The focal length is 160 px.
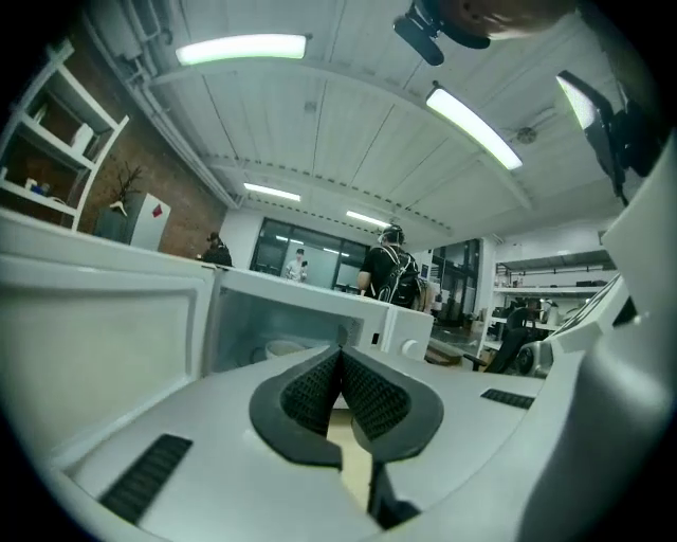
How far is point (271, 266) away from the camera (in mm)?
4569

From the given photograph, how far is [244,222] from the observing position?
421.1 centimetres

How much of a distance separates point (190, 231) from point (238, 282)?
13.567 ft

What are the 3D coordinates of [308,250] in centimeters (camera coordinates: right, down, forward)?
(-92.1, -52.2, 479.4)

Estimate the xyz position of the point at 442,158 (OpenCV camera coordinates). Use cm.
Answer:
(135.6, -142.6, 162.7)

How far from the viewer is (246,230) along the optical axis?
422.6cm

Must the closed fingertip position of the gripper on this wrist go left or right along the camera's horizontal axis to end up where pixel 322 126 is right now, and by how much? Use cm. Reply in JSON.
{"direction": "left", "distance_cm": 21.7}

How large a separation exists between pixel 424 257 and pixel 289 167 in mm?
4743

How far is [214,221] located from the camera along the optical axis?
3.610m

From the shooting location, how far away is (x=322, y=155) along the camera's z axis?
7.080 feet

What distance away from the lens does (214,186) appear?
285.9 cm

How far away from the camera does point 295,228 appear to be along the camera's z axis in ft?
15.560

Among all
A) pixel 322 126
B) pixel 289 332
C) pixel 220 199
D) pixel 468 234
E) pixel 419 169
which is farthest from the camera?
pixel 220 199

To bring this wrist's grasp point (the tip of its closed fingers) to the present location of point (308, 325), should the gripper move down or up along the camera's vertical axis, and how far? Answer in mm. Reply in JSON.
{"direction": "down", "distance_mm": 147}

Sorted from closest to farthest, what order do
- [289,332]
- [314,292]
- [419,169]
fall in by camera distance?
[314,292]
[289,332]
[419,169]

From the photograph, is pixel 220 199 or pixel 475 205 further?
pixel 220 199

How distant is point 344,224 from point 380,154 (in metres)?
2.929

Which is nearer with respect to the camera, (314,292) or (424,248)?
(314,292)

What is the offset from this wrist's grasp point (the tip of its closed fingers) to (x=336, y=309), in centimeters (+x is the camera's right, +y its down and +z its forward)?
(-1.1, 2.5, 17.9)

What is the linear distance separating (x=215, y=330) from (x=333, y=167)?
280.6 cm

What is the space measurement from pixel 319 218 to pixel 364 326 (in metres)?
4.667

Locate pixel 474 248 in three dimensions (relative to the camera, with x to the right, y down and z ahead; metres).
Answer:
(5.768, -0.818, 5.580)

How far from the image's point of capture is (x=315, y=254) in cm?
483.7

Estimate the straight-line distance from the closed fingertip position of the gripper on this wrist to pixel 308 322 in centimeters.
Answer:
45.4

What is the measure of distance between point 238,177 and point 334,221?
2.842m

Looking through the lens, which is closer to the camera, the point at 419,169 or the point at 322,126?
the point at 322,126

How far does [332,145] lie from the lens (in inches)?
76.37
